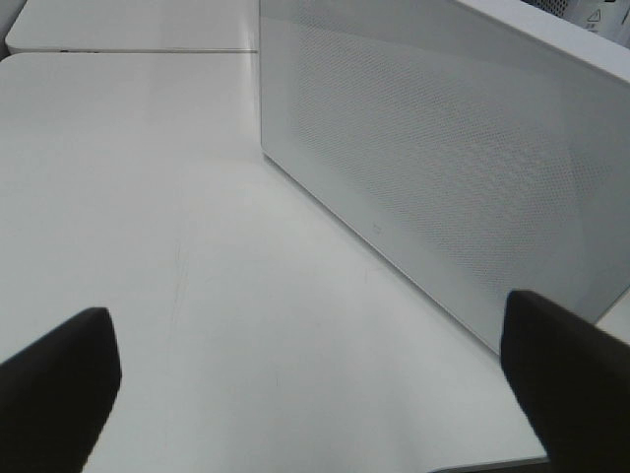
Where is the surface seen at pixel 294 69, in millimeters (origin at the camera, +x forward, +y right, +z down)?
(433, -16, -129)

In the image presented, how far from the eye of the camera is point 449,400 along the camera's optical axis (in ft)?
1.24

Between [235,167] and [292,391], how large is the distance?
26.3 centimetres

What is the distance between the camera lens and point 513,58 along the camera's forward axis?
273 millimetres

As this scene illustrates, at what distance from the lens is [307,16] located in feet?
1.27

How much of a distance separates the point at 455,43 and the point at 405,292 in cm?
22.7

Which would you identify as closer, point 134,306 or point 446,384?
point 446,384

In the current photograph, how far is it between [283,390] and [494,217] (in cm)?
20.3

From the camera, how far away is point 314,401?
37.1 centimetres

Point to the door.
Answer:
(443, 177)

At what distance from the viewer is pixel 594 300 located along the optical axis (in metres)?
0.30

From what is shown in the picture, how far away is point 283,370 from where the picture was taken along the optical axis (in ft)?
1.27

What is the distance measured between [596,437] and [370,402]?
303 mm

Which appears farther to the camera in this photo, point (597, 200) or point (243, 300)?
point (243, 300)

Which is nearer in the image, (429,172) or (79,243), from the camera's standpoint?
(429,172)

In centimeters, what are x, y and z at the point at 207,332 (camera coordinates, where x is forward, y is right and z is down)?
(40.5, -8.8, 9.8)

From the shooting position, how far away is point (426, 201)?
1.244ft

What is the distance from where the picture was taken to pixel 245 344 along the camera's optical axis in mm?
399
